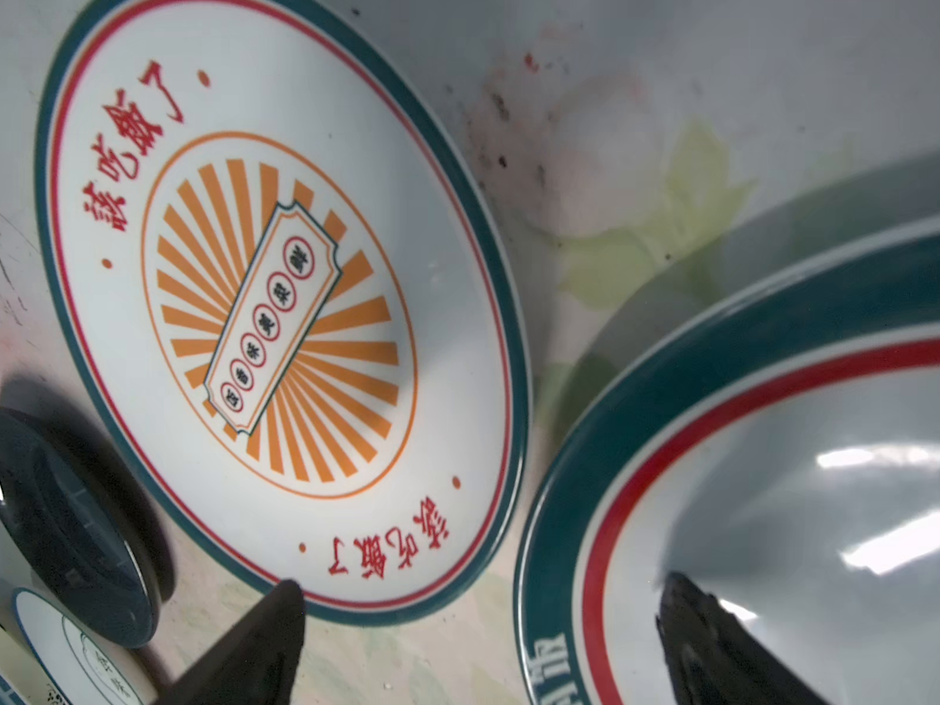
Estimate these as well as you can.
In the wrist camera image, what side-to-side and up-down translation aligns the tool tip with the teal-banded plate near 801,457?
A) right 0.068 m, down 0.036 m
B) right 0.068 m, up 0.036 m
C) left 0.068 m, up 0.036 m
D) left 0.068 m, down 0.036 m
B

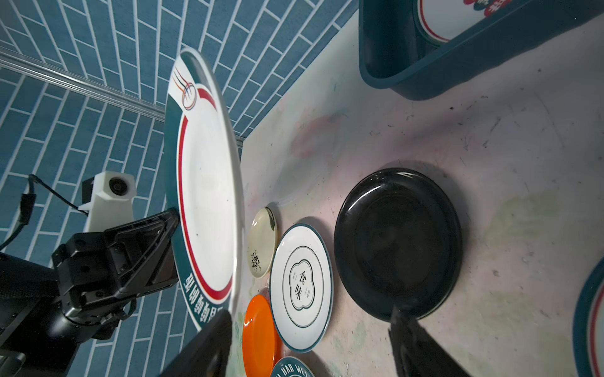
In the wrist camera image, what side-to-side and up-down translation aligns the tool tip with the teal-banded plate near 204,189?
A) left 0.082 m, up 0.014 m
B) right 0.082 m, up 0.014 m
A

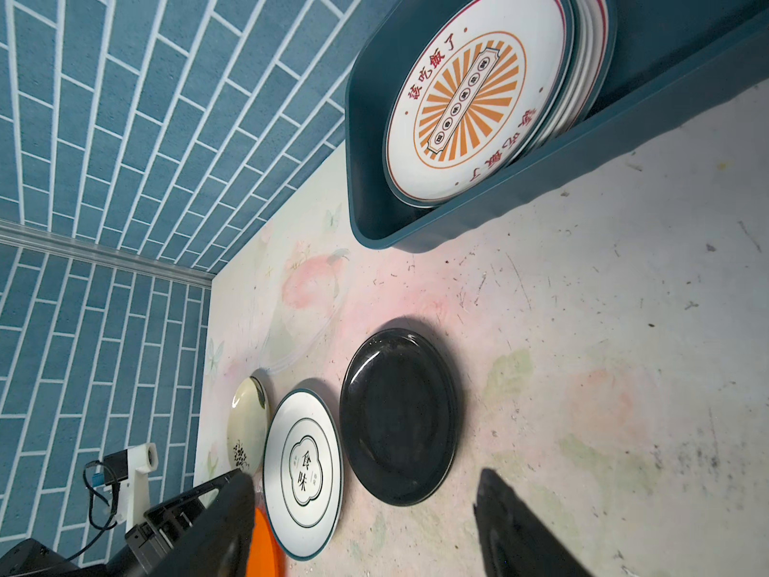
In the wrist camera image, what side-to-side and up-down translation aligns the tool tip with the cream plate near 484,81?
A) left 0.113 m, up 0.121 m
B) right 0.113 m, up 0.121 m
C) right 0.113 m, down 0.121 m
D) left 0.113 m, down 0.121 m
B

